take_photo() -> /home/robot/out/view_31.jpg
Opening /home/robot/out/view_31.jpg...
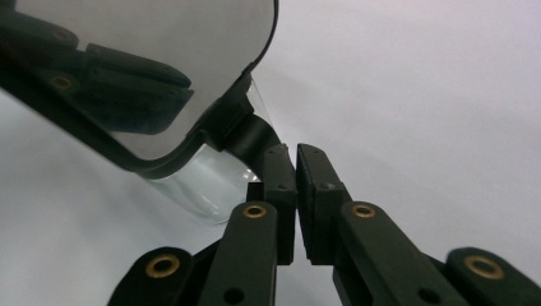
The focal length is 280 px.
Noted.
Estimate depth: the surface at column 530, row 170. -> 0.142 m
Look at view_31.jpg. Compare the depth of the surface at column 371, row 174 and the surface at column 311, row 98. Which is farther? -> the surface at column 311, row 98
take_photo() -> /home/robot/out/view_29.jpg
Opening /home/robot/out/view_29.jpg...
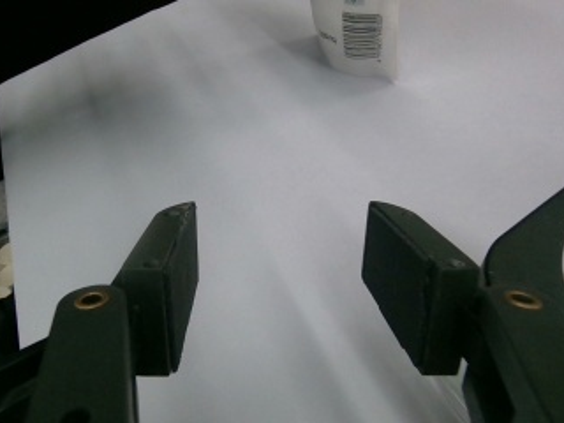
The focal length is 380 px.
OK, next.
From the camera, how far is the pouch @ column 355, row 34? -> 0.253 m
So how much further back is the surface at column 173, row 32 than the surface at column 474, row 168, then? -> 0.146 m
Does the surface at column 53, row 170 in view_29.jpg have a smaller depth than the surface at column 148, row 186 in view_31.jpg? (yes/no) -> no
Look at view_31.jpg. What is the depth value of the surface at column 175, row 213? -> 0.188 m
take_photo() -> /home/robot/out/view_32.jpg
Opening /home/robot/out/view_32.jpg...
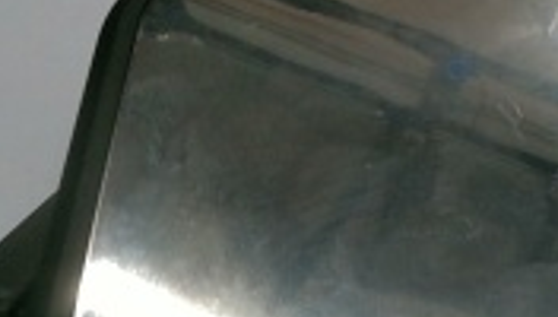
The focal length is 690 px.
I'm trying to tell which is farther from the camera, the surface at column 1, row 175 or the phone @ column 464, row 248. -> the surface at column 1, row 175
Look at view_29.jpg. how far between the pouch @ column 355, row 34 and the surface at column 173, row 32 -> 0.195 m
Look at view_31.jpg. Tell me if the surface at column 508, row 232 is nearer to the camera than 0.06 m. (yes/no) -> no
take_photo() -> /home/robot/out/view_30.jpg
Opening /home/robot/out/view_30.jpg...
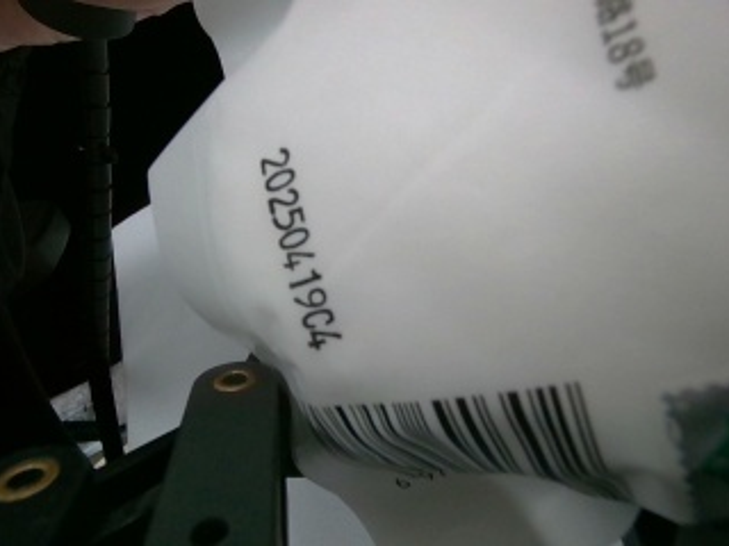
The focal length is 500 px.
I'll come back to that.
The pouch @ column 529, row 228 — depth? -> 0.058 m
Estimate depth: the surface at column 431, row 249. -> 0.065 m
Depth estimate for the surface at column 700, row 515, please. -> 0.054 m
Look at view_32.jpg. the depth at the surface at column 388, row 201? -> 0.088 m
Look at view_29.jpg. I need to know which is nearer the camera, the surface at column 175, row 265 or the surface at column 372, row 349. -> the surface at column 175, row 265
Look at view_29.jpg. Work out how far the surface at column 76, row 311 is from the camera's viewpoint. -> 0.061 m
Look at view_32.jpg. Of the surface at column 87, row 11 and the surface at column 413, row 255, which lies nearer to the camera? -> the surface at column 413, row 255
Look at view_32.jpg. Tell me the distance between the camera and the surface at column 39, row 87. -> 0.255 m
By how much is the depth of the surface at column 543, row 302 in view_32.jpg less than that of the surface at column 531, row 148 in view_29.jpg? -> 0.139 m
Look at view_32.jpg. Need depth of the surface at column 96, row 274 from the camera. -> 0.084 m
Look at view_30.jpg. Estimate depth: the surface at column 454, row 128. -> 0.063 m
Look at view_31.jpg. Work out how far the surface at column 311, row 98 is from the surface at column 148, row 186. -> 0.139 m
